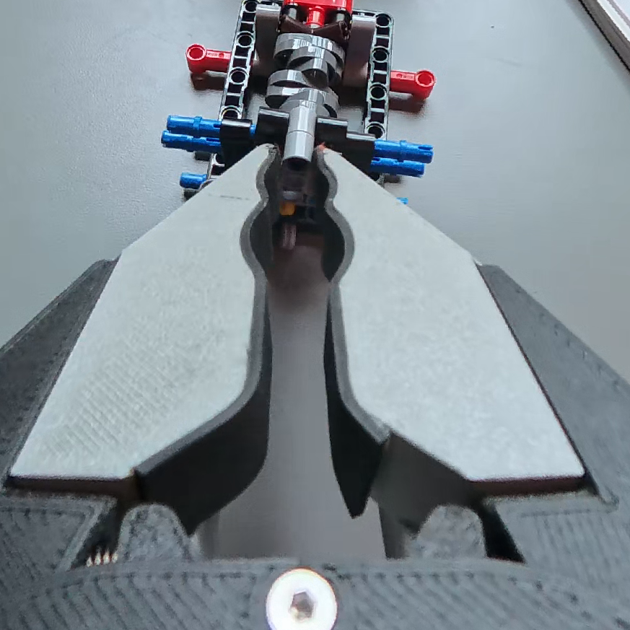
**For this photo, is the spot at column 152, row 169 or the spot at column 131, row 289 closer to the camera?**
spot at column 131, row 289

**If I drew a straight line from the spot at column 299, row 545 to the spot at column 475, row 226, how long would it be, in metres? Roughly is fine. Leave out the unit.**
0.11

**How far is the spot at column 403, row 592 from the spot at column 128, row 56, in metres? Roughly is fine. Leave out the unit.**
0.20

